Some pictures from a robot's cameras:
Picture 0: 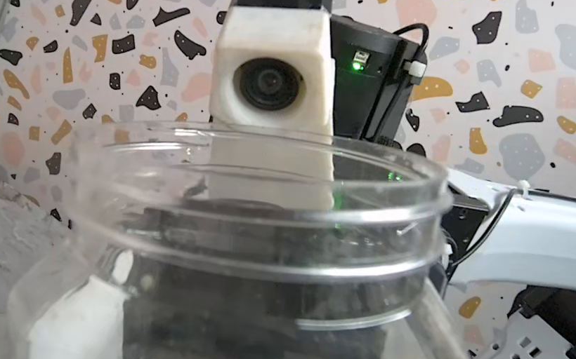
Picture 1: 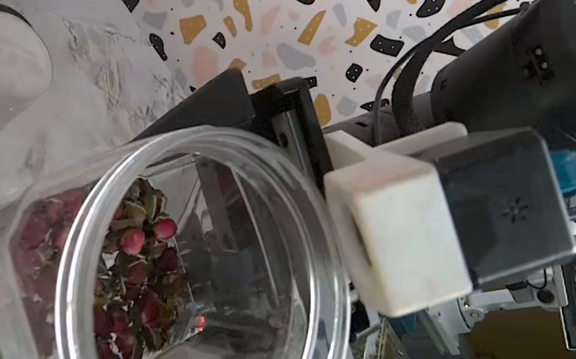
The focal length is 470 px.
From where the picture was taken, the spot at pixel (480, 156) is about 12.5 centimetres away.
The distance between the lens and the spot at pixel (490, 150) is 12.5 centimetres.
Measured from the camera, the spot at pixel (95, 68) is 59.5 centimetres away.
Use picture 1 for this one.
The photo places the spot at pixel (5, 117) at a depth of 31.8 centimetres.
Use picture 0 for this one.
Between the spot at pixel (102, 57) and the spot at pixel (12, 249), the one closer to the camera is the spot at pixel (12, 249).
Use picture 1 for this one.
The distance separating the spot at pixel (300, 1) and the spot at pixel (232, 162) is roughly 61.0 centimetres.
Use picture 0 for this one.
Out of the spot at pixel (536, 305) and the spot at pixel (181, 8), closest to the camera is the spot at pixel (536, 305).
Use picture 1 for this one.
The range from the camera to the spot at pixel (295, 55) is 75.2 centimetres.
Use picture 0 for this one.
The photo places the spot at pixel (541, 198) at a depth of 39.5 centimetres.
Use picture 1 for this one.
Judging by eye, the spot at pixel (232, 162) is 15.0 centimetres from the camera.
